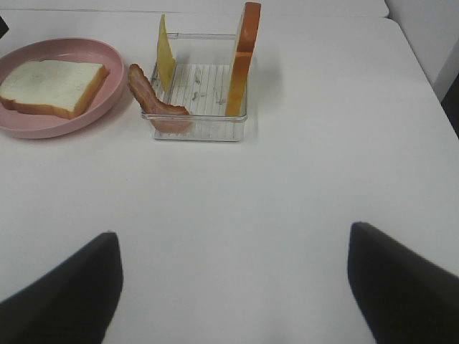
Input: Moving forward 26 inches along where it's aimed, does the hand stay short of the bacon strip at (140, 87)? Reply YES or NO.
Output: NO
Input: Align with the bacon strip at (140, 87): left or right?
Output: left
